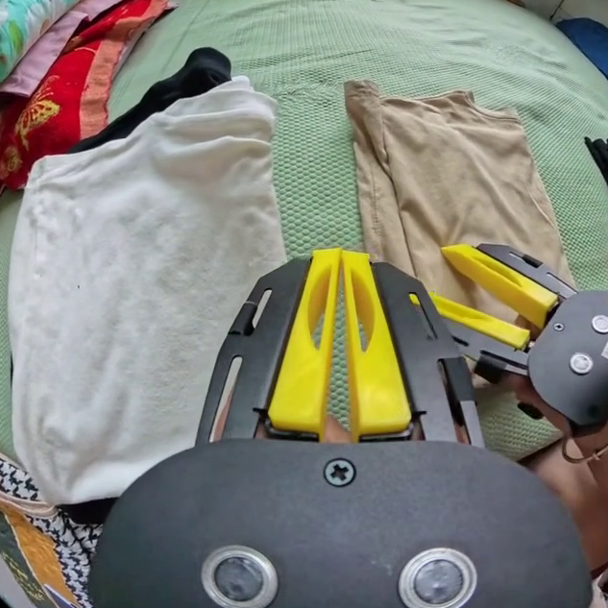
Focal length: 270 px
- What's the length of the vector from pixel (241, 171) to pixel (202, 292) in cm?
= 10.7
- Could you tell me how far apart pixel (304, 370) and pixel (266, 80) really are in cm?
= 49.2
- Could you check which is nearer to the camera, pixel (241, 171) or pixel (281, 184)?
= pixel (241, 171)
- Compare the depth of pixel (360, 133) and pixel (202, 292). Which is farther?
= pixel (360, 133)
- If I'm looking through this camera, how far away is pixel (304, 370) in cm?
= 7.9
